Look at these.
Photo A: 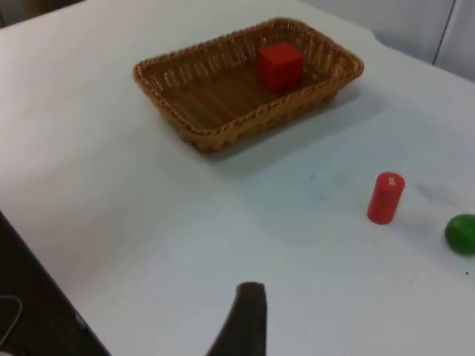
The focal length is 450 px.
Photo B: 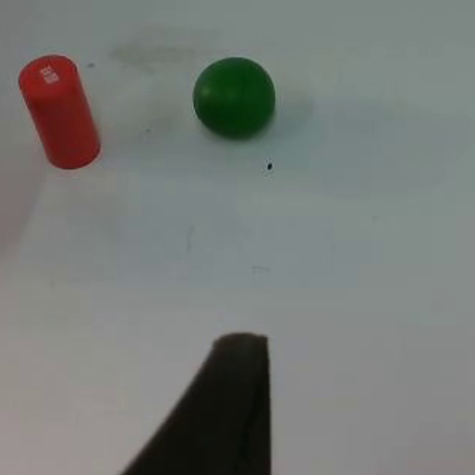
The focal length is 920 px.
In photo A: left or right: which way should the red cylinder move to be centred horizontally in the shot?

Left

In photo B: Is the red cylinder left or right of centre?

Left

